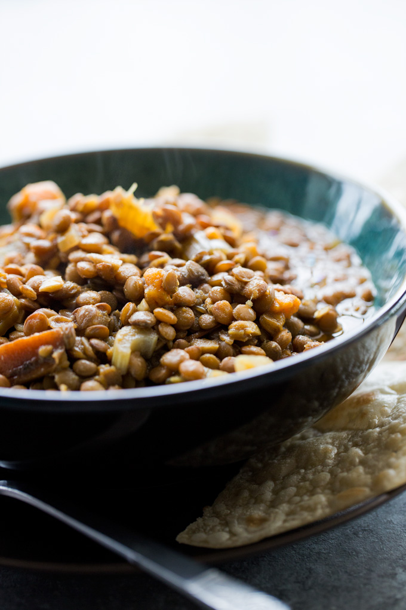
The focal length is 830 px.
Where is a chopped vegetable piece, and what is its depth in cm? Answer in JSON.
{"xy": [132, 212], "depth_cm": 24.3}
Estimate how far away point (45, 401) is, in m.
0.180
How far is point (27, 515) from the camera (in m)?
0.197
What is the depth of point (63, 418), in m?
0.182
